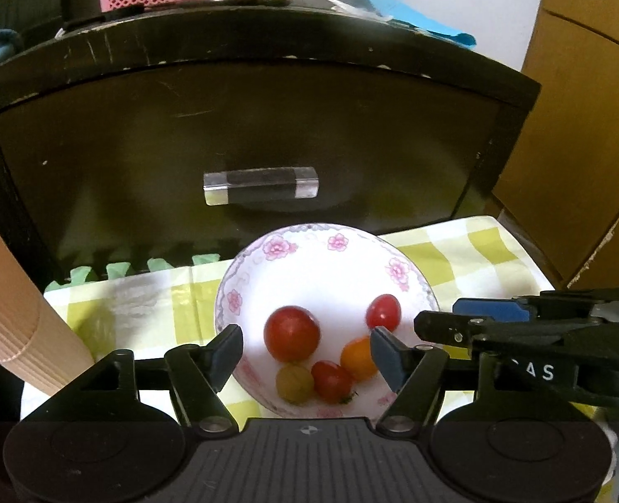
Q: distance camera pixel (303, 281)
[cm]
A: 28.4
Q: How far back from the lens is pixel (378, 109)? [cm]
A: 22.8
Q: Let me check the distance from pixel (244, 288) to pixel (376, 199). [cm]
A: 15.5
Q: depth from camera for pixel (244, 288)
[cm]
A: 25.6
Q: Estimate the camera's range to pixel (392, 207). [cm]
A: 31.8
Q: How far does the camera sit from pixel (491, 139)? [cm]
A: 27.1
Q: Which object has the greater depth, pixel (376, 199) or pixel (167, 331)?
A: pixel (376, 199)
